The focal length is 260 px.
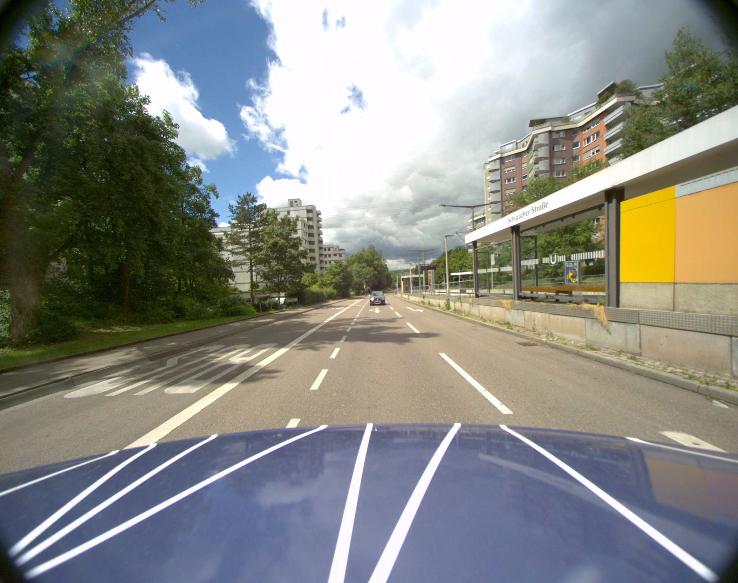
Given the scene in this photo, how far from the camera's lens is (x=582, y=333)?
604 centimetres

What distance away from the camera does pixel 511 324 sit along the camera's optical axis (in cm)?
920

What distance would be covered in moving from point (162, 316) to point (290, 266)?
11595 millimetres

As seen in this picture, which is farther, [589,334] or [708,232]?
[589,334]

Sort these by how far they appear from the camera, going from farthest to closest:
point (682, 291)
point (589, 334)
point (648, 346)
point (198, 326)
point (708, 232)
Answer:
point (198, 326) > point (589, 334) > point (648, 346) > point (682, 291) > point (708, 232)

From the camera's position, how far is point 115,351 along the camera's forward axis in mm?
7459

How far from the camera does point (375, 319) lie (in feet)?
48.6

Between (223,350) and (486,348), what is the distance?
774 cm

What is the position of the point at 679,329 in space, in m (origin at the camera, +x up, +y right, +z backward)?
(-0.55, 4.87, -4.09)

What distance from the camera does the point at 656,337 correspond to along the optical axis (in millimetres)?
4421

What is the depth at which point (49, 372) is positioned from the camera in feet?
18.7

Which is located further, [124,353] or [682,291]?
[124,353]

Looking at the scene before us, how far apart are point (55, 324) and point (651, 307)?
15.4 metres

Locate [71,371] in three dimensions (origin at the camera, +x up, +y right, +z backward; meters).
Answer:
(-1.71, -6.64, -5.75)

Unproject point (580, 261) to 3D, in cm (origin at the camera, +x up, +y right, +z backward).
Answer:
(78, 496, -611)

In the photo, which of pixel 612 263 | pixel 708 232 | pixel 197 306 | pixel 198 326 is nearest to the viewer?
pixel 708 232

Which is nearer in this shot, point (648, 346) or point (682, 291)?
point (682, 291)

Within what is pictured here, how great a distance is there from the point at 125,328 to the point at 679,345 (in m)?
18.9

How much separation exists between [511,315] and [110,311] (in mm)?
18407

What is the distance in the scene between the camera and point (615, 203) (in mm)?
5089

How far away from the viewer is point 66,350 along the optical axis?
293 inches

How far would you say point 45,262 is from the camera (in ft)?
26.8

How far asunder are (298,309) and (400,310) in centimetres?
1032
